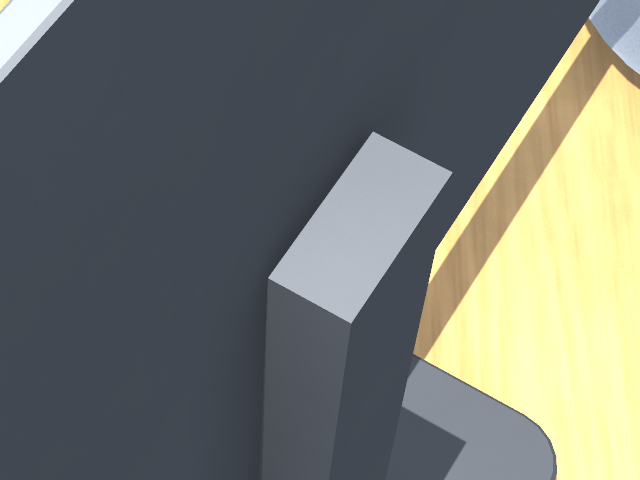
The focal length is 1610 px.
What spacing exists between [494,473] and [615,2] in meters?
0.269

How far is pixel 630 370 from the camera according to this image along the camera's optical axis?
725 millimetres

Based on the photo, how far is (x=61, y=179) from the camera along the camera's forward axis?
271mm

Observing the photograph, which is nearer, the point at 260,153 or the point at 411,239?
the point at 260,153

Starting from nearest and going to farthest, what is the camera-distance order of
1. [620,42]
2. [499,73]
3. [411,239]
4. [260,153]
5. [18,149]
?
[18,149]
[260,153]
[411,239]
[499,73]
[620,42]

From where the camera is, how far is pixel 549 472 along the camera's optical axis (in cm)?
68.7

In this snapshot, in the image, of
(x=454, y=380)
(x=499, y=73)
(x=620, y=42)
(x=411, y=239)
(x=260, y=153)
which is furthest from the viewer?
(x=620, y=42)

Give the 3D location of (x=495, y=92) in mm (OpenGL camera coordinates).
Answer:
(64, 54, -589)

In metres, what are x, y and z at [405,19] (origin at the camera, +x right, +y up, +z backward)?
(0.022, 0.058, -0.423)

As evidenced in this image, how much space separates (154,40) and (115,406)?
0.358 feet

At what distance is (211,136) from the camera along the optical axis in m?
0.329

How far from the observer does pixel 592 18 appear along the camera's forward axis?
79.8 cm

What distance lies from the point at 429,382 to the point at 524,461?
0.176ft

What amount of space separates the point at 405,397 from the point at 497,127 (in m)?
0.138

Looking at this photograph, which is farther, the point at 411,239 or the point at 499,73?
the point at 499,73

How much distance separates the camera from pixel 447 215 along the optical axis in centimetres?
62.2

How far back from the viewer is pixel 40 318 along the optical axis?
0.293 m

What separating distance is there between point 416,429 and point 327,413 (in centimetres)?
23.7

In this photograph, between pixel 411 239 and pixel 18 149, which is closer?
pixel 18 149

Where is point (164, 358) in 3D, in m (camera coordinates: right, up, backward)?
(-0.036, -0.028, -0.375)

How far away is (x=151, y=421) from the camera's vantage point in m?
0.391

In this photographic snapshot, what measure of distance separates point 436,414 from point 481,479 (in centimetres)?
3.5

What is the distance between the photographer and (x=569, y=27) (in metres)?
0.667
